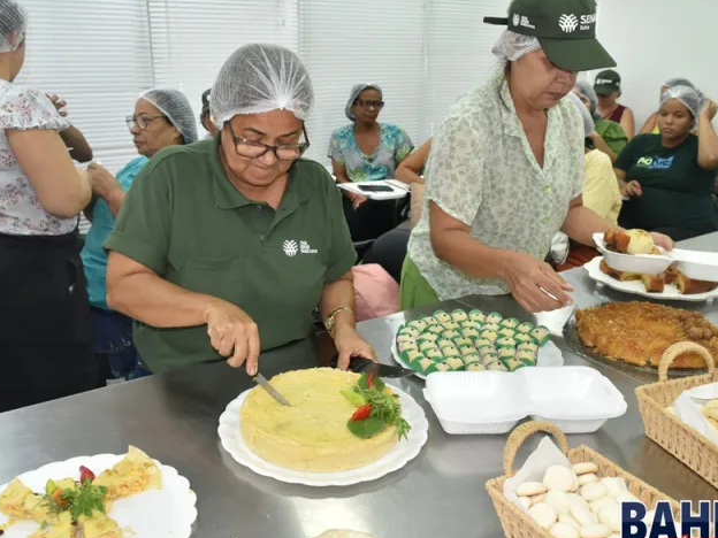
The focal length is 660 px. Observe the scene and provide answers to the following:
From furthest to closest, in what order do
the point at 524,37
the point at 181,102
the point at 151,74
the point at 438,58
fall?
1. the point at 438,58
2. the point at 151,74
3. the point at 181,102
4. the point at 524,37

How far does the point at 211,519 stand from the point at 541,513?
0.60 m

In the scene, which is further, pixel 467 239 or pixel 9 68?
pixel 9 68

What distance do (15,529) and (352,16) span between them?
6108 mm

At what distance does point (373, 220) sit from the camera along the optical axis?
17.4 ft

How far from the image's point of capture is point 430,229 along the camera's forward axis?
89.1 inches

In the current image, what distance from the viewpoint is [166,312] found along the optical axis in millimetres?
1718

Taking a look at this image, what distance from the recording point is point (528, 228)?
2.39m

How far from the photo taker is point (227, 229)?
1845mm

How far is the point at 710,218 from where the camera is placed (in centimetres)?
491

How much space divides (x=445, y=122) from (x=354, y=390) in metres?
1.09

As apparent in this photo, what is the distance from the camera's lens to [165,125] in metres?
3.60

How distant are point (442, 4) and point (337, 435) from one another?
21.5 ft

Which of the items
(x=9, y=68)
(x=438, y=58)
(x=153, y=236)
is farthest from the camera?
(x=438, y=58)

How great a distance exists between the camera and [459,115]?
221 cm

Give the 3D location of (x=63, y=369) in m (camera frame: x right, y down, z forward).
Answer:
(-1.26, 0.43, 2.80)

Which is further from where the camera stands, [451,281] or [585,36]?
[451,281]

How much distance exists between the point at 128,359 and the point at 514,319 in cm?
228

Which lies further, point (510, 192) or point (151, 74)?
point (151, 74)

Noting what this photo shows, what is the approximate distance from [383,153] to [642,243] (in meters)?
4.28

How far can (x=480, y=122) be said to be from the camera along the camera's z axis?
7.25 feet

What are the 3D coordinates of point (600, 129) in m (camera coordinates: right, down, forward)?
(2.54, -1.48, 6.94)

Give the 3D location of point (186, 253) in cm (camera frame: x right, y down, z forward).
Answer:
(-48, -4, 184)
